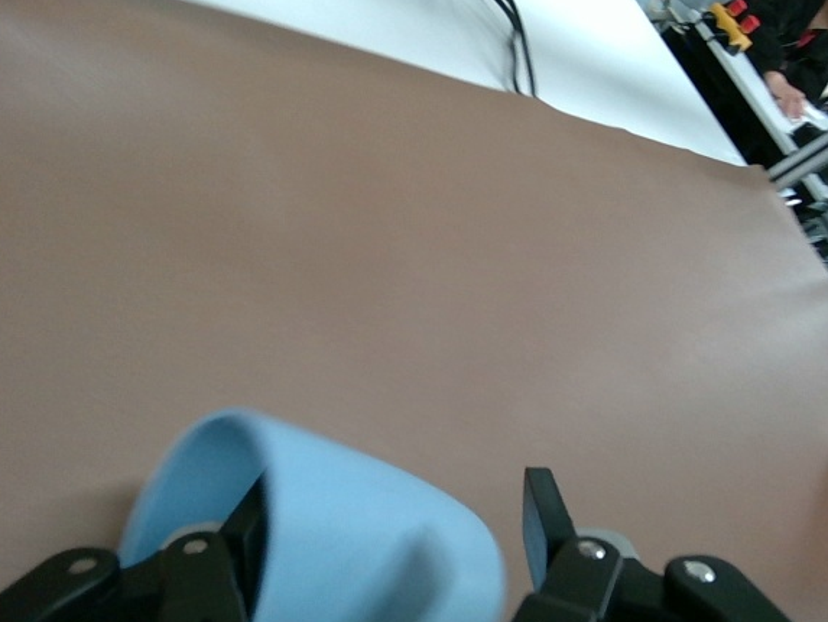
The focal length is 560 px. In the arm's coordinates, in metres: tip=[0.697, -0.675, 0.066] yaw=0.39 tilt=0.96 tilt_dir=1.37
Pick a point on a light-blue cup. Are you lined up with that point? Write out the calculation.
Light-blue cup: at (377, 556)
Going straight down, the gripper lands at: (406, 515)
Gap right in the picture ≈ -0.010 m
Gap up in the picture ≈ -0.013 m
Picture right, in the arm's axes = (cos(yaw), sin(yaw)) = (cos(0.39), sin(0.39)) = (0.925, 0.380)
Picture up, in the arm's axes = (-sin(yaw), cos(yaw)) = (-0.380, 0.925)
Move = gap right × picture right + gap up × picture up = -0.010 × (0.925, 0.380) + (-0.013) × (-0.380, 0.925) = (-0.004, -0.016) m
Target = tip + move = (0.697, -0.675) + (-0.004, -0.016) = (0.693, -0.691) m
Distance to move = √((-0.004)² + (-0.016)²) = 0.016 m
Lined up (within 0.02 m)? 0.016 < 0.02, so yes
